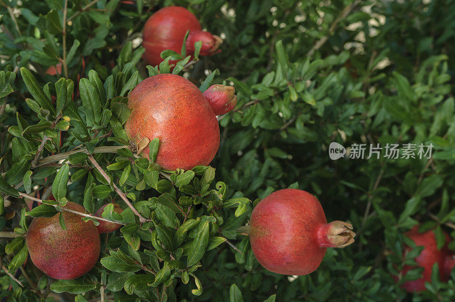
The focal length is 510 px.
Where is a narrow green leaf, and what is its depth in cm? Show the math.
Pixel: (61, 182)
Opposite edges: (57, 200), (65, 164)
Size in the image = √((65 - 57)² + (200 - 164)²) = 37 px
True size ≈ 3.6 cm
Depth = focal length · true size / size in the image = 510 · 3.6 / 37 = 49.6 cm
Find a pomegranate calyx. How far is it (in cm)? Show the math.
Pixel: (335, 234)
Opposite edges: (317, 236), (354, 232)
Size in the image = √((354 - 317)² + (236 - 232)²) = 37 px
True size ≈ 4.1 cm
Depth = focal length · true size / size in the image = 510 · 4.1 / 37 = 56.5 cm
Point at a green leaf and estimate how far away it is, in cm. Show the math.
Pixel: (90, 102)
Opposite edges: (84, 78), (95, 125)
Size in the image = √((95 - 84)² + (125 - 78)²) = 48 px
True size ≈ 4.7 cm
Depth = focal length · true size / size in the image = 510 · 4.7 / 48 = 49.9 cm
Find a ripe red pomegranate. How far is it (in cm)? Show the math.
Pixel: (294, 232)
Opposite edges: (250, 227), (352, 240)
Size in the image = √((352 - 250)² + (240 - 227)²) = 103 px
True size ≈ 11.3 cm
Depth = focal length · true size / size in the image = 510 · 11.3 / 103 = 56.0 cm
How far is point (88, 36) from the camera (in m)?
0.723
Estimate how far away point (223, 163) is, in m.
0.757
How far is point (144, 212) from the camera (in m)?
0.497
